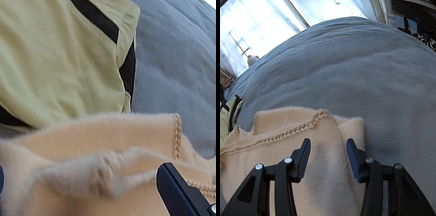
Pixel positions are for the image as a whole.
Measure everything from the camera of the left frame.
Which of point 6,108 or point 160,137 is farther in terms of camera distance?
point 160,137

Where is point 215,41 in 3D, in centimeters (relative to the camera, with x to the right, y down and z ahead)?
(40.2, -23.9, 67.2)

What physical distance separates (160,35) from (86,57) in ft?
0.755

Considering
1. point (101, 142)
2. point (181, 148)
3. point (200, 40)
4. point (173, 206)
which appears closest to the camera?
point (173, 206)

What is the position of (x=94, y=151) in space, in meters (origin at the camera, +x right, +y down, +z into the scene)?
(-0.013, 0.045, 0.209)

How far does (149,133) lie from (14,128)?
0.155m

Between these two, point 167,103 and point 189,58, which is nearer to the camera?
point 167,103

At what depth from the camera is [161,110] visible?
1.071 feet

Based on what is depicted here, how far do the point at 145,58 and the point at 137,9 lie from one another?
9.0 cm

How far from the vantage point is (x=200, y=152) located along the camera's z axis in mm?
333

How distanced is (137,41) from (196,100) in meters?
0.165

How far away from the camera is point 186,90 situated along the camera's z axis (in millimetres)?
394

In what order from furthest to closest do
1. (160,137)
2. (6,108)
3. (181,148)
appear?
1. (181,148)
2. (160,137)
3. (6,108)

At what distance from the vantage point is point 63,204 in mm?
165

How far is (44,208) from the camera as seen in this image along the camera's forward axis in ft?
0.508

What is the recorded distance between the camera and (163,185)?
0.103 metres

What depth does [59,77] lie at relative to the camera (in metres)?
0.248

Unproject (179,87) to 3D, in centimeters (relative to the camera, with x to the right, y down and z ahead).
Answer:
(13.9, -3.9, 38.5)

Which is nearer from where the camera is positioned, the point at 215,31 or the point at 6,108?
the point at 6,108

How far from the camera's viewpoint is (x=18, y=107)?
0.189 m

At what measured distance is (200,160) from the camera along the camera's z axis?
31.6 centimetres

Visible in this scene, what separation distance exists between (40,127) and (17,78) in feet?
0.185

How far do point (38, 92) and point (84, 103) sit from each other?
0.056 meters
